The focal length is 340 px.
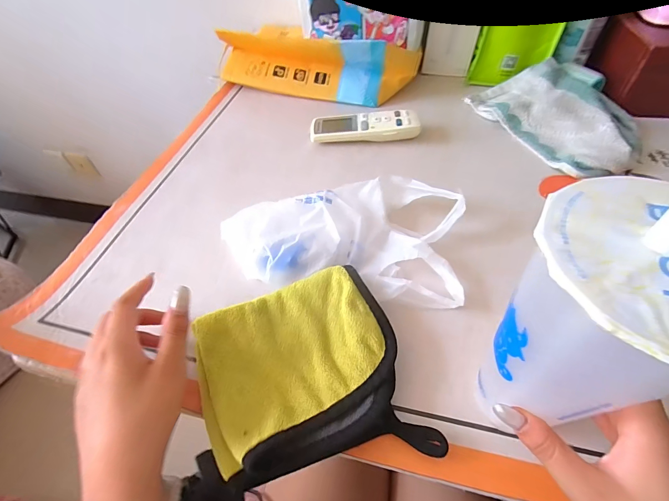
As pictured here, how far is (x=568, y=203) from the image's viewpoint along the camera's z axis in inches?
5.55

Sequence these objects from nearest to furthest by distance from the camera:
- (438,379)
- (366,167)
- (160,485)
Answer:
(160,485), (438,379), (366,167)

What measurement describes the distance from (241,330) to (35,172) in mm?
1272

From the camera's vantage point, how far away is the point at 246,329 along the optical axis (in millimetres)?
283

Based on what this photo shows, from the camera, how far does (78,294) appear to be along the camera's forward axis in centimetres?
33.2

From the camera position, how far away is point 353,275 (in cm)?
30.4

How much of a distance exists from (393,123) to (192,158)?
0.928 ft

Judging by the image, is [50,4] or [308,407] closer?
[308,407]

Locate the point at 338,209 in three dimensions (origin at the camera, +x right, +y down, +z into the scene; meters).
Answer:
(0.004, -0.044, 0.354)

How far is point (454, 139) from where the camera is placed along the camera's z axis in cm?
46.7

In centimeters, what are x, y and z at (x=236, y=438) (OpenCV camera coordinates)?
(-6.6, 12.6, 22.5)

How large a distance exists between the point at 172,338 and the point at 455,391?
218 mm

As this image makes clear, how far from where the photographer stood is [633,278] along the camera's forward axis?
0.386 ft

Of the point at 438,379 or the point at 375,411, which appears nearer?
the point at 375,411

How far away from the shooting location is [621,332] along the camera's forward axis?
0.346 ft

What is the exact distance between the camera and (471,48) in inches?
22.18

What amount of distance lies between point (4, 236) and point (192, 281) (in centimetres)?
166.0

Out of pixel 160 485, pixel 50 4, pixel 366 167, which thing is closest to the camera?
pixel 160 485

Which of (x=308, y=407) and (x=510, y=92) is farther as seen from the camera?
(x=510, y=92)

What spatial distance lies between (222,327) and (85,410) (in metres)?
0.101

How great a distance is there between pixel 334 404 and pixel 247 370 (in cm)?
7.4

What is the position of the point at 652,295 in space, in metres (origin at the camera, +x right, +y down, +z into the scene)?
(0.107, 0.015, 0.113)

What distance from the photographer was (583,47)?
51.6cm
